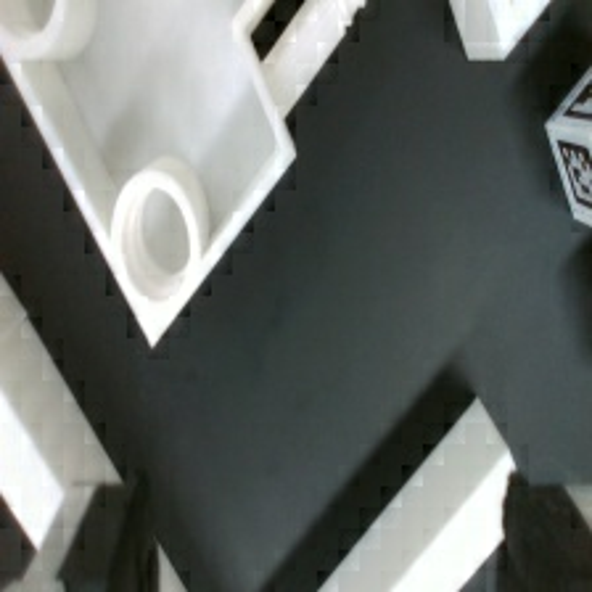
| spatial distance the white strip at [437, 503] to the tagged block at [574, 146] | 0.103 m |
| straight-line distance the spot at [133, 455] to the spot at [432, 114] | 0.164 m |
| the white strip at [437, 503] depth from viewpoint | 0.191 m |
| distance camera to the tagged block at [574, 146] | 0.172 m |
| the spot at [128, 96] depth value | 0.175 m |
| real distance the spot at [128, 96] to the spot at [321, 373] | 0.109 m |
